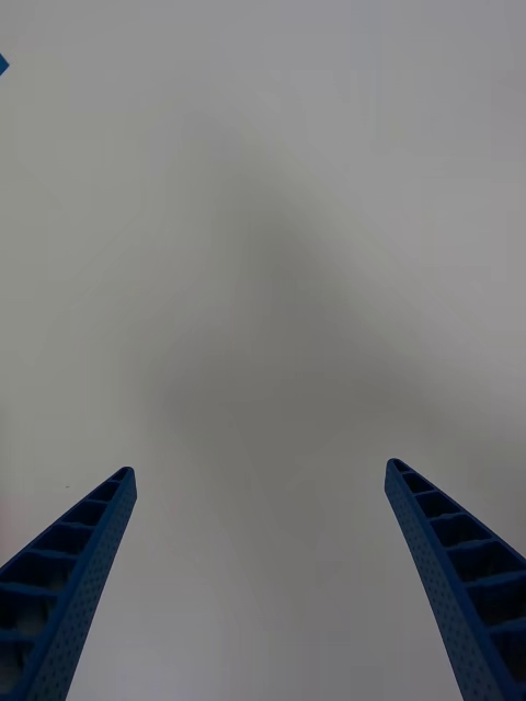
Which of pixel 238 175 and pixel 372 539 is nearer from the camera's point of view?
pixel 372 539

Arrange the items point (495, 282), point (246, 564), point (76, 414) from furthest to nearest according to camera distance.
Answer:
point (76, 414)
point (246, 564)
point (495, 282)

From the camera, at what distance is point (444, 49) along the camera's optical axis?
0.748ft

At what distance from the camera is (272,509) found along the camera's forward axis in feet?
0.776

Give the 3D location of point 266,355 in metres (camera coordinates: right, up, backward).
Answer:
(0.005, -0.001, -0.242)

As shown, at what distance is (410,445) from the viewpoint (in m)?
0.222

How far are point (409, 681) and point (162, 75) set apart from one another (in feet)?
1.214

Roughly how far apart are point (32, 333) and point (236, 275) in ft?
0.461

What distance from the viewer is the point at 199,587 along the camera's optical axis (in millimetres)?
244

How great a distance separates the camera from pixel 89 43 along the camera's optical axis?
0.914 feet

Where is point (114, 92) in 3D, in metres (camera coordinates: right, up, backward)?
(-0.092, 0.167, -0.272)

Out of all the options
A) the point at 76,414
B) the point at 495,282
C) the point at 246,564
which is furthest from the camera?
the point at 76,414

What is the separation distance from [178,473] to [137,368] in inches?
2.63

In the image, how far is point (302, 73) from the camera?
0.803 ft

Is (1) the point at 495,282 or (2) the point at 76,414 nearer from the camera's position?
(1) the point at 495,282

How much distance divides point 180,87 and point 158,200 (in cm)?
7.2

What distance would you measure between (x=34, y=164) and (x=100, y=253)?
82 millimetres

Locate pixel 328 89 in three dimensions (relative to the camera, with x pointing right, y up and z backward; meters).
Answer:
(0.039, 0.150, -0.241)

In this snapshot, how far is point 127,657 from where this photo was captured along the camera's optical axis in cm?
25.2

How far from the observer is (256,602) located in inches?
9.29

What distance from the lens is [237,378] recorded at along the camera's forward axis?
245mm

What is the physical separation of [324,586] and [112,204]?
0.256 meters

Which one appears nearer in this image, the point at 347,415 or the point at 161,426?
the point at 347,415
